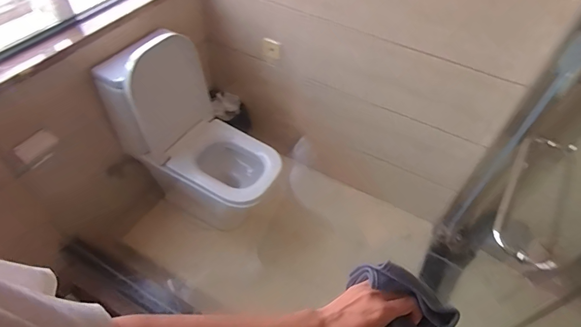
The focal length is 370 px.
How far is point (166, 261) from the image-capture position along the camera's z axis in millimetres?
1720

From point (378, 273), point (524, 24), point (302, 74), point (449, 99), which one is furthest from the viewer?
point (302, 74)

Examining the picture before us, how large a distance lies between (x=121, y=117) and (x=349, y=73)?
91.7 cm

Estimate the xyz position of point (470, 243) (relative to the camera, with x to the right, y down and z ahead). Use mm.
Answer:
(749, 335, 1550)

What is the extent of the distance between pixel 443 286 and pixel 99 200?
1.440 metres

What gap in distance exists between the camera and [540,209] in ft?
4.144

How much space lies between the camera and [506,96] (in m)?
1.253

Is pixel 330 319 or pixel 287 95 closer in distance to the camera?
pixel 330 319

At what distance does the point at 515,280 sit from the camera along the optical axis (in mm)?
1534

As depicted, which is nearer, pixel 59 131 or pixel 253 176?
pixel 59 131

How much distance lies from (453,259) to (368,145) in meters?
0.611

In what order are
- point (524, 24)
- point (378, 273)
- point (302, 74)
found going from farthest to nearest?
point (302, 74)
point (524, 24)
point (378, 273)

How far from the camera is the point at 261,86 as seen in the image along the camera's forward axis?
1.736m

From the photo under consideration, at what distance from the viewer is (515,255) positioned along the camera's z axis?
815mm

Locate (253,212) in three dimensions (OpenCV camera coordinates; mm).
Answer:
(-171, 225, 1710)

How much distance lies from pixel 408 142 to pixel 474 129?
0.303m

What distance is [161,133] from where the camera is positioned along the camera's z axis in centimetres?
148.5

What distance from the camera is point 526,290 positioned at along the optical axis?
1.490 m

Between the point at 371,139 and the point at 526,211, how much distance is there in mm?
667

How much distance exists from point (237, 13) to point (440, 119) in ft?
3.029

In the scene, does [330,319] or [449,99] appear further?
[449,99]

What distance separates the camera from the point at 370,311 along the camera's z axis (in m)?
0.438

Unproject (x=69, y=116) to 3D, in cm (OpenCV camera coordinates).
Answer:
(-72.7, -15.6, 122.6)
